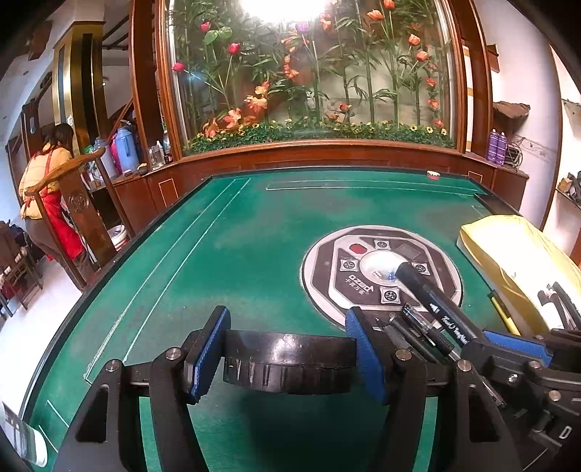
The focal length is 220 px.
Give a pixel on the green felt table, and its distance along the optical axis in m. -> (225,254), 0.295 m
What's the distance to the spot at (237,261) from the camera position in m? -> 0.279 m.
